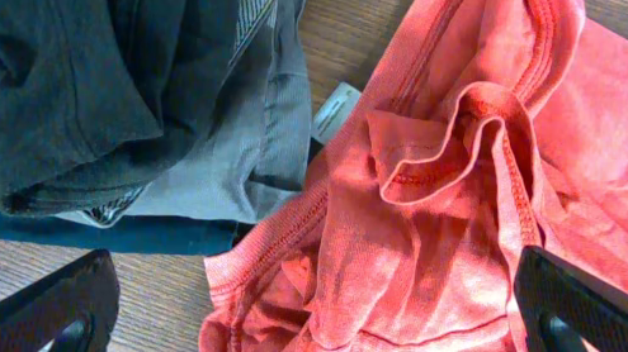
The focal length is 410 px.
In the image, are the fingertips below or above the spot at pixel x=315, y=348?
above

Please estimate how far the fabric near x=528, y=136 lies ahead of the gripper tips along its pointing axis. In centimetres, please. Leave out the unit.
7.2

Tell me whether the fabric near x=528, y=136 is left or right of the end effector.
right

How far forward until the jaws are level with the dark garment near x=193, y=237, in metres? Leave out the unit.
0.071

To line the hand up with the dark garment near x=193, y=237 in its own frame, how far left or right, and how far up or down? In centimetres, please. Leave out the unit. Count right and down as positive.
(-5.5, 5.3)

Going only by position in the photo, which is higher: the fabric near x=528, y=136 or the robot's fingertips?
the fabric near x=528, y=136

